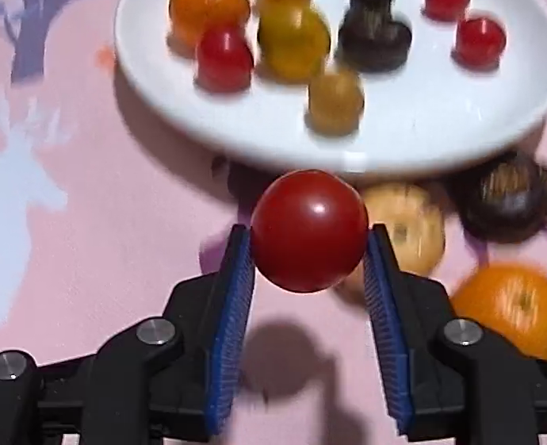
> What depth does the camera see the surface at <179, 50> at? Tell me briefly.
260mm, roughly.
> Compared with the surface at <380, 186>, is the surface at <376, 65> closer to the camera? (yes/no)
No
> Which object lies further away from the lens, the surface at <216, 237> or the surface at <304, 408>? Tell me briefly.
Farther: the surface at <216, 237>
> So how far away from us is the surface at <186, 190> in this picture? Tell me briefly.
Estimated at 216mm.
> Give me the range from the camera to the surface at <247, 3>. Tell me briefly.
Approximately 244mm.
